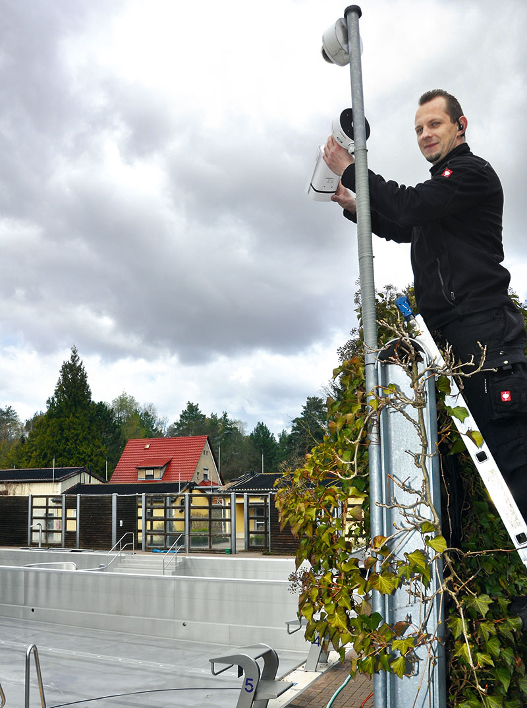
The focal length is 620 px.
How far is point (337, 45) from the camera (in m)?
2.617
